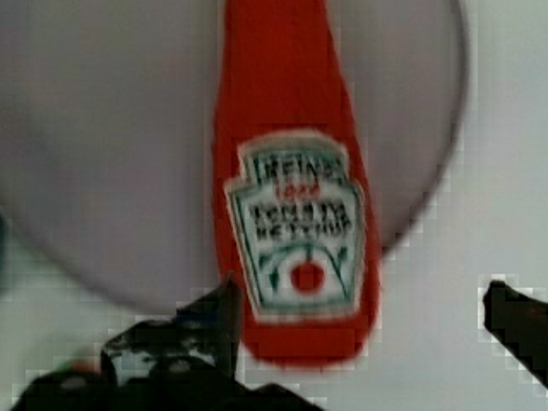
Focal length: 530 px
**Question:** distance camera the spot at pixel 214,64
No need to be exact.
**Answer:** 10 inches.

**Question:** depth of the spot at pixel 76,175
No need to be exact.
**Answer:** 10 inches.

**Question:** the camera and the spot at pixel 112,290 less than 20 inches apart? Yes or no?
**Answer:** Yes.

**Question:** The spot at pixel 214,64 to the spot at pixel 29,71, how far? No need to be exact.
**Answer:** 4 inches.

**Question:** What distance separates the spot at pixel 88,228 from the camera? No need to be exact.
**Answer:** 10 inches.

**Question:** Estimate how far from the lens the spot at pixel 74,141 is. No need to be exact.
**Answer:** 10 inches.

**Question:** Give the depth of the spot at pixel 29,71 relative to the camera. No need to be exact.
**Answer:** 10 inches.

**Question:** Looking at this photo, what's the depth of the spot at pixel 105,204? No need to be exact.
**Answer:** 10 inches.

